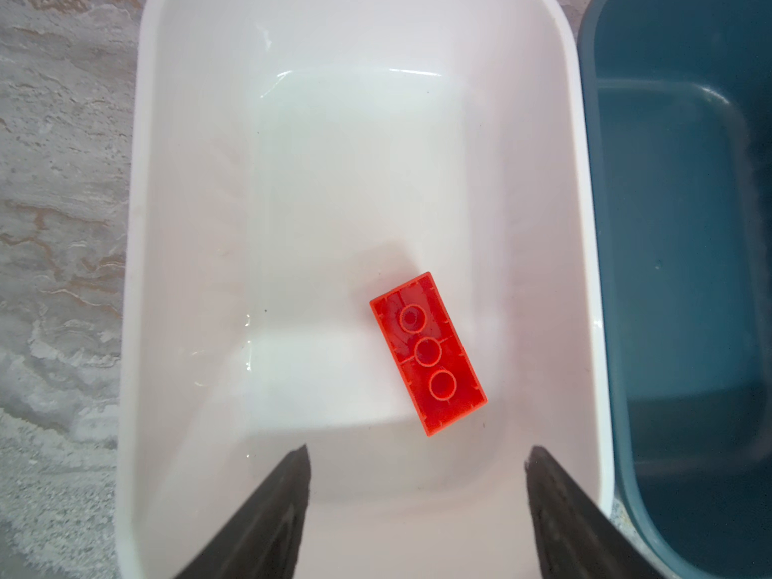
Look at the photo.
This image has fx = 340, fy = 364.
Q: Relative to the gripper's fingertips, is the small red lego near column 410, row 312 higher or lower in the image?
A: higher
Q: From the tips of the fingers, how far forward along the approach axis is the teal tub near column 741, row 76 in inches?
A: 6.5 inches
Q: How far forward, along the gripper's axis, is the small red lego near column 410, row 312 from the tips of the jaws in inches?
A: 2.9 inches
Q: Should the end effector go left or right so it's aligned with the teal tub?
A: right
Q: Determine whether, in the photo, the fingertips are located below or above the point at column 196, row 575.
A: above
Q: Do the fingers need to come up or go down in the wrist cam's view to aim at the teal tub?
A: up
